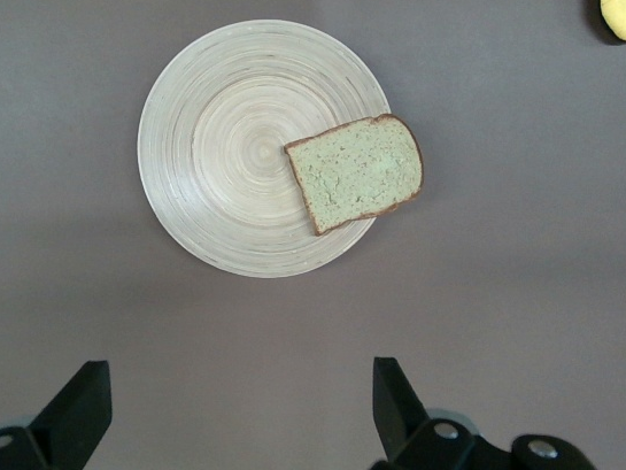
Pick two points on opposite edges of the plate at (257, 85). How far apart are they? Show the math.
Physical size ~ 30.0 cm
Edges: (241, 273), (278, 21)
Size in pixels = sqrt((278 - 241)**2 + (273 - 21)**2) = 255 px
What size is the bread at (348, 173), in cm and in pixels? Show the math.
Physical size ~ 13.9 cm
Edges: (301, 190), (418, 150)
Size in pixels = sqrt((418 - 301)**2 + (190 - 150)**2) = 124 px
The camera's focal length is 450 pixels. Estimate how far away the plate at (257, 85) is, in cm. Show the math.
Distance = focal length * physical size / size in pixels = 450 * 30.0 / 255 = 52.9 cm
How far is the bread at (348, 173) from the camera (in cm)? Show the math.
Distance = focal length * physical size / size in pixels = 450 * 13.9 / 124 = 50.4 cm
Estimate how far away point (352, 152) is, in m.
0.51
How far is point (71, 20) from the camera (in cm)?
53.6
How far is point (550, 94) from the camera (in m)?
0.54
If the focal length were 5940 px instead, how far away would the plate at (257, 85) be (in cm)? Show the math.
Distance = focal length * physical size / size in pixels = 5940 * 30.0 / 255 = 698.8 cm
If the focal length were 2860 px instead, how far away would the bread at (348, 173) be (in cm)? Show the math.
Distance = focal length * physical size / size in pixels = 2860 * 13.9 / 124 = 320.6 cm
